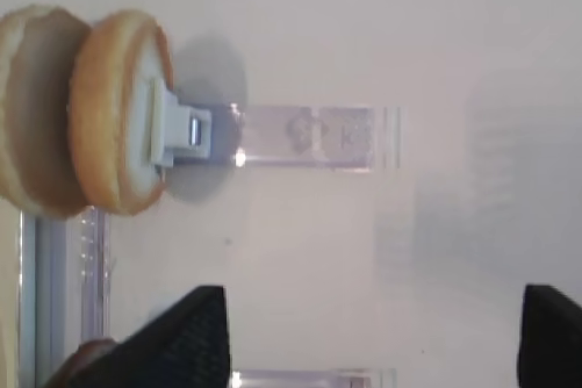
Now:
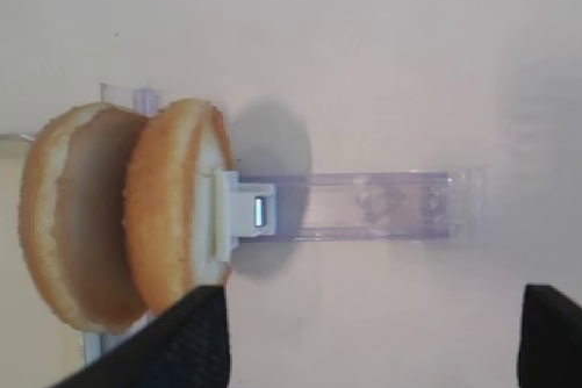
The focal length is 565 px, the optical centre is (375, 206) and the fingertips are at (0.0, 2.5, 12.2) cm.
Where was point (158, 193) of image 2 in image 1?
[100, 77]
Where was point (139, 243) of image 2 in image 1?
[80, 123]
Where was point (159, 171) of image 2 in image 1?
[103, 58]
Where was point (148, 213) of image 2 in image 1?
[89, 95]
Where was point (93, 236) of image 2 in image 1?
[38, 120]
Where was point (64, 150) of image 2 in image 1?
[20, 34]
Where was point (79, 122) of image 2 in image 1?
[35, 14]
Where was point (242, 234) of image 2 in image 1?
[176, 140]
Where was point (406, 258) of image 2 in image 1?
[329, 190]
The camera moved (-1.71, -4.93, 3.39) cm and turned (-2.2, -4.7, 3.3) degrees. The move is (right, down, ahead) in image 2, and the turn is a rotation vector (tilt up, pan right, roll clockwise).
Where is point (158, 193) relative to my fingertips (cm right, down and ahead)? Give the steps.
In image 1: (100, 77)
Lens distortion: small
With the camera's turn undone = (100, 77) rotated by (2.2, 4.7, -3.3) degrees = (146, 73)
Shift in y = 73 - 193 = -120 px
Pixels from centre = 73 - 206 = -133 px
Depth = (focal length × move down - pixels from centre × move ahead) / shift = (565 × (-4.93) - (-133) × 3.39) / (-120) = (-2785.45 - (-450.87)) / (-120) = -2334.58 / (-120) = 19.5 cm
Right of the camera = (x - centre x) × depth / focal length = (158 - 375) × 19.5 / 565 = -7.5 cm
Down from the camera = (y - centre y) × depth / focal length = (193 - 206) × 19.5 / 565 = -0.4 cm
Offset = (right, down, depth) - fingertips = (-7.5, -0.4, 19.5) - (0.0, 2.5, 12.2) = (-7.5, -2.9, 7.3) cm
Would the fingertips close on that exact spot? no
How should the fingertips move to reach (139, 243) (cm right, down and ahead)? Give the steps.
In image 1: (80, 123)
Lens distortion: small
With the camera's turn undone = (80, 123) rotated by (2.2, 4.7, -3.3) degrees = (131, 120)
Shift in y = 120 - 243 = -123 px
Pixels from centre = 120 - 206 = -86 px
Depth = (focal length × move down - pixels from centre × move ahead) / shift = (565 × (-4.93) - (-86) × 3.39) / (-123) = (-2785.45 - (-291.54)) / (-123) = -2493.91 / (-123) = 20.3 cm
Right of the camera = (x - centre x) × depth / focal length = (139 - 375) × 20.3 / 565 = -8.5 cm
Down from the camera = (y - centre y) × depth / focal length = (243 - 206) × 20.3 / 565 = 1.3 cm
Offset = (right, down, depth) - fingertips = (-8.5, 1.3, 20.3) - (0.0, 2.5, 12.2) = (-8.5, -1.2, 8.1) cm
Would the fingertips close on that exact spot? no
